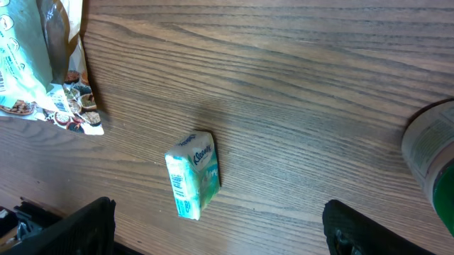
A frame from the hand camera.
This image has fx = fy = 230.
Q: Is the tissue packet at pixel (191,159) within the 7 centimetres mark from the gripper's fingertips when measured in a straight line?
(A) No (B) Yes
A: A
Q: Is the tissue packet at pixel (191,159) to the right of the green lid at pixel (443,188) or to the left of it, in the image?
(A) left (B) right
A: A
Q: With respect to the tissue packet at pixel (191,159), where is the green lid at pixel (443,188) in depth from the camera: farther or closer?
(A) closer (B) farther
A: A
